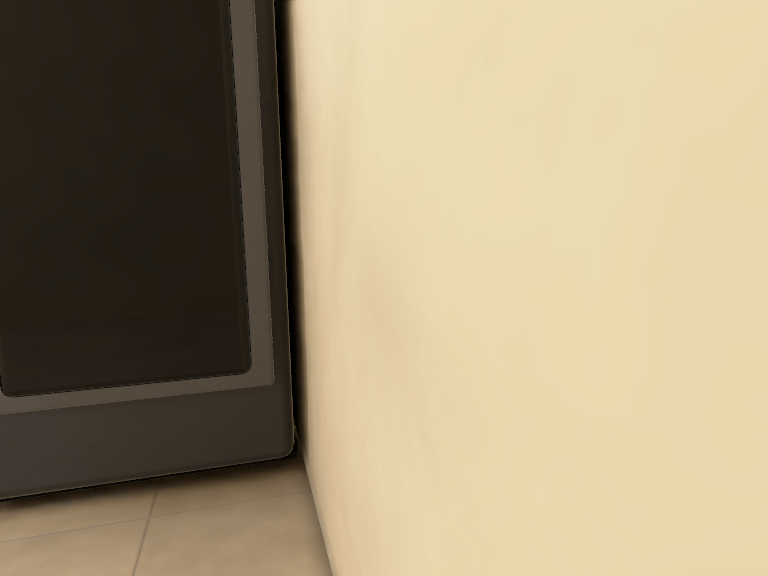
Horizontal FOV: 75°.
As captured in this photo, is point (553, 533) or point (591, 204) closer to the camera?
point (591, 204)

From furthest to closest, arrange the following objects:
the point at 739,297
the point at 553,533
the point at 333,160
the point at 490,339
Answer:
the point at 333,160, the point at 490,339, the point at 553,533, the point at 739,297

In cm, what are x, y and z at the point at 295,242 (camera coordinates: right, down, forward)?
(-18.0, -9.3, 102.7)

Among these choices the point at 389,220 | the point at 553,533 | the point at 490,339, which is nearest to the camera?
the point at 553,533

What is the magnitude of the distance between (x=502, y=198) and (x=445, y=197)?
0.061 m

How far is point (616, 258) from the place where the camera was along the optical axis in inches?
5.88

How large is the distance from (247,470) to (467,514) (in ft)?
3.061

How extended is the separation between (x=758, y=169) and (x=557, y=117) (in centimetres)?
7.6

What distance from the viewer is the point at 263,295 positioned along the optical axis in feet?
3.104

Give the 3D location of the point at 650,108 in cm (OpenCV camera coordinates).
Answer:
(7.1, -4.8, 13.4)

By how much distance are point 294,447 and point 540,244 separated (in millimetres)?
1043

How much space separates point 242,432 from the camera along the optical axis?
3.434 feet

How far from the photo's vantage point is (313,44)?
66.0 centimetres

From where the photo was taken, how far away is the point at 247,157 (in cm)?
89.7

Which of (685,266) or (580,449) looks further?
(580,449)

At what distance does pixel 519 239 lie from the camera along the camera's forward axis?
0.201 m

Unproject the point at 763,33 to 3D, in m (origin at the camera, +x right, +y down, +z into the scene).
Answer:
(0.079, -0.053, 0.104)

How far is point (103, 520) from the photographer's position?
927mm

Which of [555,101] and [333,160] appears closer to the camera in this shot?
[555,101]

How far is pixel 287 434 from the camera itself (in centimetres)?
107.8

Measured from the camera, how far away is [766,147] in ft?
0.345

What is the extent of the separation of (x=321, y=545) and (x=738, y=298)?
2.882ft

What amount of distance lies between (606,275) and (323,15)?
0.544m
